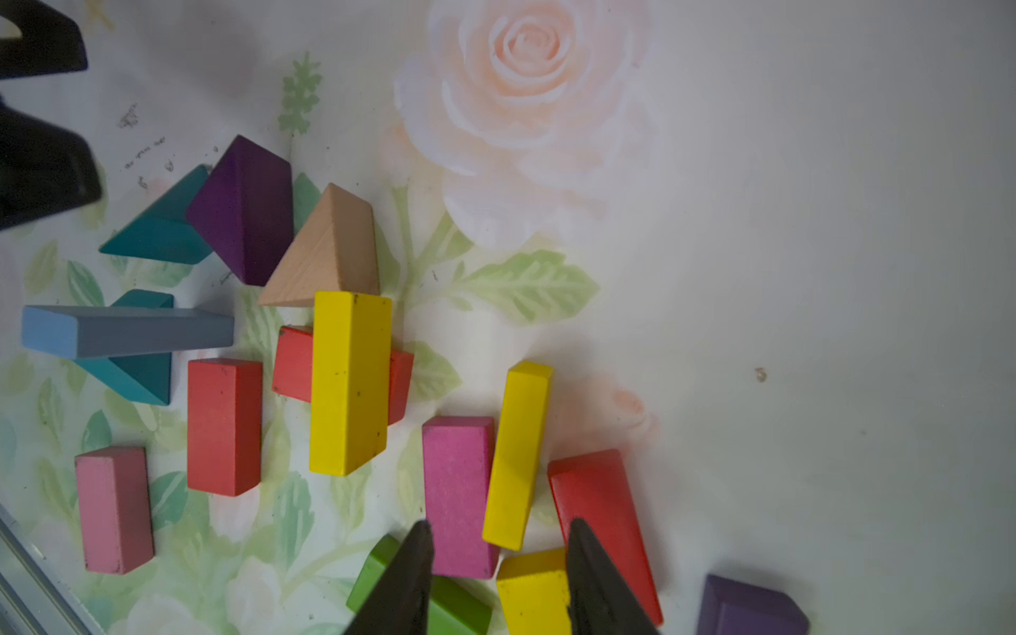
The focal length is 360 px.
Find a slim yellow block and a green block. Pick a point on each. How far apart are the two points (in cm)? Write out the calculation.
Slim yellow block: pixel (517, 456), depth ≈ 13.0 cm
Green block: pixel (461, 604), depth ≈ 15.8 cm
Offset across the image ≈ 7.4 cm
Depth offset = 15.8 - 13.0 = 2.8 cm
Straight-line distance = √(offset across the image² + depth offset²) = √(7.4² + 2.8²) = 7.9 cm
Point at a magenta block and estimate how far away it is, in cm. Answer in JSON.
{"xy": [459, 495], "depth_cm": 15.0}
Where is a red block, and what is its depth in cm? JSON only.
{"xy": [605, 505], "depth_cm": 13.8}
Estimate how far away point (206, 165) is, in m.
0.187
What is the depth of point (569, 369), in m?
0.152
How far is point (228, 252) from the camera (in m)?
0.151
